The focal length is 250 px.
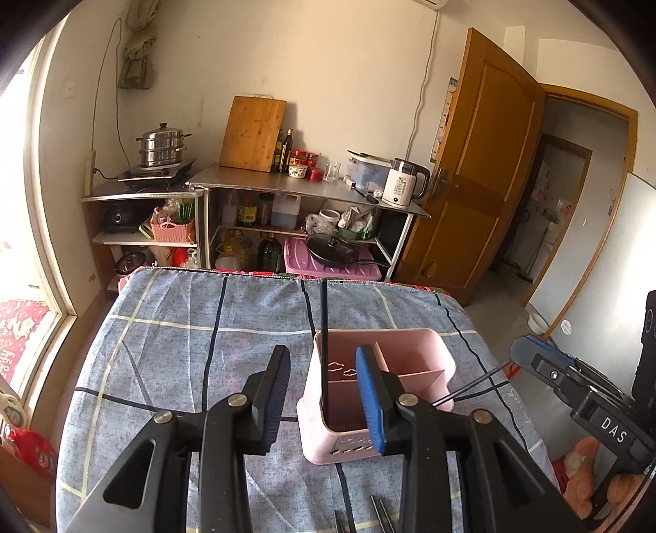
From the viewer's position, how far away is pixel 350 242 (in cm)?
154.0

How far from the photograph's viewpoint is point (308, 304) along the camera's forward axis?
47.5cm

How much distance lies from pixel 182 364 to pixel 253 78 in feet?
4.887

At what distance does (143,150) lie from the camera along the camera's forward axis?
0.873 metres

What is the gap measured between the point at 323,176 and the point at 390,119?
584mm

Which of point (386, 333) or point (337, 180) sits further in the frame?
point (337, 180)

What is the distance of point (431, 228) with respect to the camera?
139.0cm

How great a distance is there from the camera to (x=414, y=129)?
1.331m

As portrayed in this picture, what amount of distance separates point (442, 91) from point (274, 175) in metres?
1.266

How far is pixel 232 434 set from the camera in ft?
0.199

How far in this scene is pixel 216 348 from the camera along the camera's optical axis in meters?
0.350

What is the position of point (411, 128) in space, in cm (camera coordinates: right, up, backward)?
(55.5, 102.3, -132.5)

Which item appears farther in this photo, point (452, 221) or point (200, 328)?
point (452, 221)

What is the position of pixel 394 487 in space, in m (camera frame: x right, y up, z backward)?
(0.085, -0.247, -0.229)

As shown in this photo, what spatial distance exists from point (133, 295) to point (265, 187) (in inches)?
31.61

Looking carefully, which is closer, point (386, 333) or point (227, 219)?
point (386, 333)

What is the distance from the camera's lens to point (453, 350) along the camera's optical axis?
45.0cm

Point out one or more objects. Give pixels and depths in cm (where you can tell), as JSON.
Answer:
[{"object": "blue checked tablecloth", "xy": [184, 328], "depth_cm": 36.6}, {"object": "black chopstick", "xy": [323, 349]}, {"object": "pink utensil holder", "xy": [311, 389]}]
